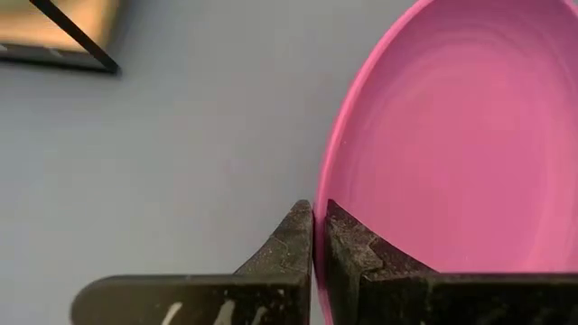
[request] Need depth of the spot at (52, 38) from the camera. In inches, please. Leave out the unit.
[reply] 9.4
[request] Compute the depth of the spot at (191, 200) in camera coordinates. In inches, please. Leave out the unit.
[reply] 9.9
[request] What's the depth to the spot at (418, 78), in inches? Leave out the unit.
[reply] 5.0
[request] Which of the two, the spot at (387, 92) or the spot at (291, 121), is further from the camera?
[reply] spot at (291, 121)
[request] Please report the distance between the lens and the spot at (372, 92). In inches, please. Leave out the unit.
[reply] 4.7
